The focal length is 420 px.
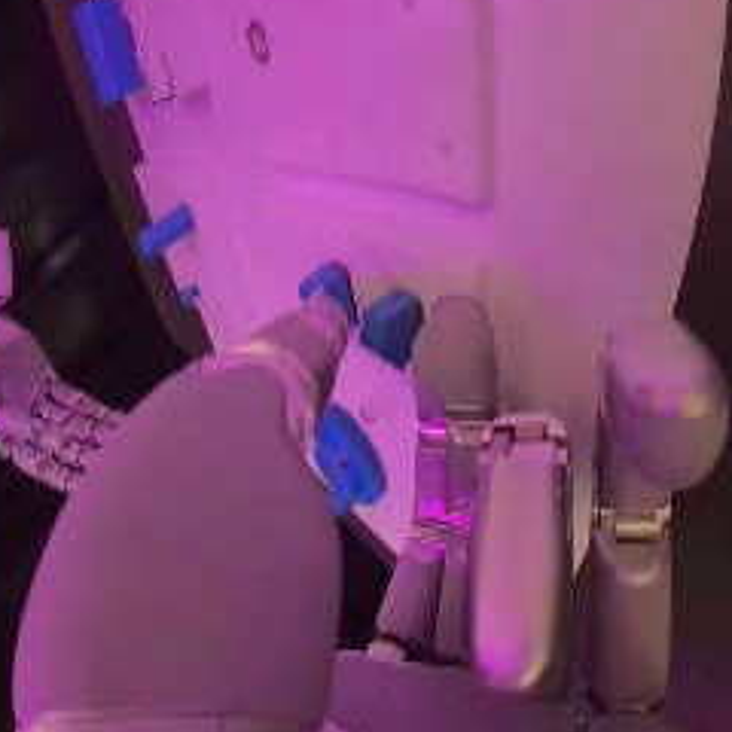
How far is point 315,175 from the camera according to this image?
15.3 centimetres

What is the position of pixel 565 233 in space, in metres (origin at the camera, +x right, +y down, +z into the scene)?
(0.050, -0.027, 0.095)

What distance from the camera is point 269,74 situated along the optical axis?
139 millimetres

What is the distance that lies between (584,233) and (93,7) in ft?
0.941

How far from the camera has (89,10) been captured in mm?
190

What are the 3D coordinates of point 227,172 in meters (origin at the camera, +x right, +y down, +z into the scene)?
(-0.073, -0.083, 0.204)

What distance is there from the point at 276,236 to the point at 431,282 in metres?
0.094

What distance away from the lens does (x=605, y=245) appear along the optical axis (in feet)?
0.290

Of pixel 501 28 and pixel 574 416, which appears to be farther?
pixel 574 416

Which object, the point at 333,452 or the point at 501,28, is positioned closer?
the point at 501,28

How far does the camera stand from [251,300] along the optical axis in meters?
0.254

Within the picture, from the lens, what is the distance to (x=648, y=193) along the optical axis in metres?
0.075

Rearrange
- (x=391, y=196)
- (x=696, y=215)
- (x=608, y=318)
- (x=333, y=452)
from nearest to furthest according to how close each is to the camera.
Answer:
1. (x=696, y=215)
2. (x=608, y=318)
3. (x=391, y=196)
4. (x=333, y=452)

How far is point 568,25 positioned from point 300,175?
113 millimetres

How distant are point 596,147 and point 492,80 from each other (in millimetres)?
27

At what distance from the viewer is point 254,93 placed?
0.151 m

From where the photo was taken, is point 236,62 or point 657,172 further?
point 236,62

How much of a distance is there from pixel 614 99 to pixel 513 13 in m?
0.026

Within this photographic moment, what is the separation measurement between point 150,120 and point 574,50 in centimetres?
28.5

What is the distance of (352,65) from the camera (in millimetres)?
111

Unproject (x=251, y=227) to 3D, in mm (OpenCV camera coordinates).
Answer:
(-60, -60, 211)

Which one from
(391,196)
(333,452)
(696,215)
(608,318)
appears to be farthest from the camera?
(333,452)

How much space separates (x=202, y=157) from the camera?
217 mm
